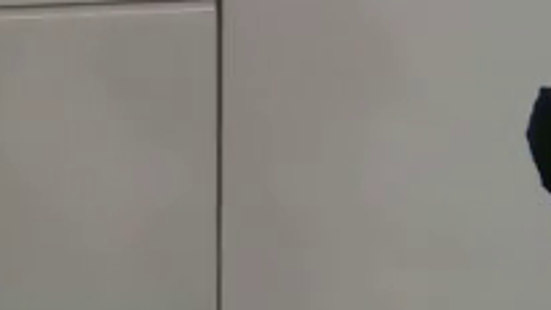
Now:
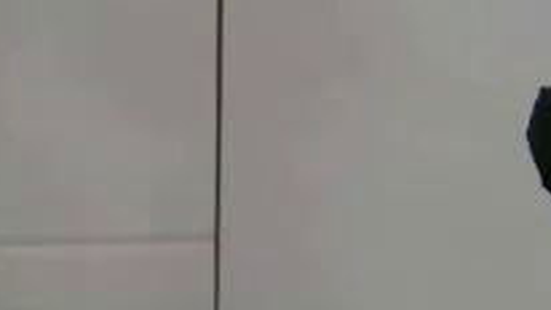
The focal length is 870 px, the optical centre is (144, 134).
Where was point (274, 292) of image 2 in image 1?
[293, 71]
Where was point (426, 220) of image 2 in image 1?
out of view
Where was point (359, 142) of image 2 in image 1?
out of view
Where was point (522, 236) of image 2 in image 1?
out of view
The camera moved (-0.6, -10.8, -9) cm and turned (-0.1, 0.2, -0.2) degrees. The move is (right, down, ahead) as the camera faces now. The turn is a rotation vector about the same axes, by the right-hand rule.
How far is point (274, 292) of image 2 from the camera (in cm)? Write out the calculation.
In image 1: (293, 71)
Lens distortion: small
Without the rotation = (293, 71) rotated by (0.1, -0.2, 0.2) degrees = (290, 70)
Parallax in y = 70 - 292 = -222 px
Pixels from centre = 70 - 134 = -64 px
Depth = (focal length * move down - pixels from centre * move ahead) / parallax = (870 * (-10.8) - (-64) * (-9)) / (-222) = (-9396 - 576) / (-222) = -9972 / (-222) = 44.9 cm
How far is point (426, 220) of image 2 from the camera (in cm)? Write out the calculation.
In image 1: out of view, so can't triangulate
Depth by eye ≈ 41.3 cm
